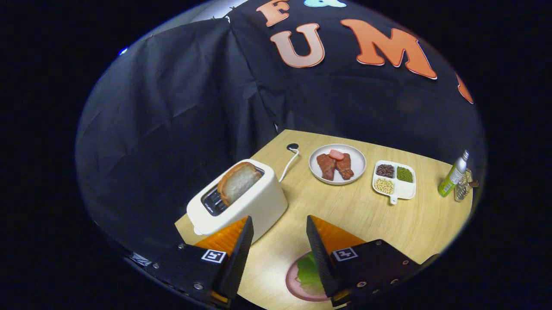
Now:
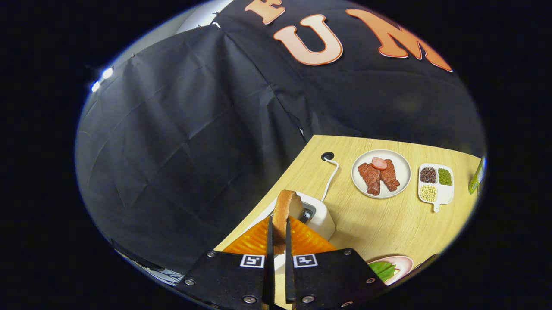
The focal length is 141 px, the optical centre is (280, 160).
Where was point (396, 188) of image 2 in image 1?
[350, 177]
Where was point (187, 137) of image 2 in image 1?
[172, 115]
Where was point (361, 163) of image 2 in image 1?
[320, 154]
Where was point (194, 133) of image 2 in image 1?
[178, 112]
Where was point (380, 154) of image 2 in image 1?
[339, 148]
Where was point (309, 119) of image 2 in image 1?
[285, 116]
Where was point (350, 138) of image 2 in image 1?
[316, 135]
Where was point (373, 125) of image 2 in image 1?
[341, 126]
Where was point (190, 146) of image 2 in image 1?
[172, 124]
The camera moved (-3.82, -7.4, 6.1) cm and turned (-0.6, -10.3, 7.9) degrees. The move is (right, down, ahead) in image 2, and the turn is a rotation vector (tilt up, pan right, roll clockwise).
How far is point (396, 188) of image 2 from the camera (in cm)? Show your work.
Match in image 1: (350, 177)
Lens distortion: too large to triangulate
Depth by eye ≈ 29.2 cm
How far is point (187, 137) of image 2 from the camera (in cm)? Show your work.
Match in image 1: (172, 115)
Lens distortion: too large to triangulate
Depth by eye ≈ 63.2 cm
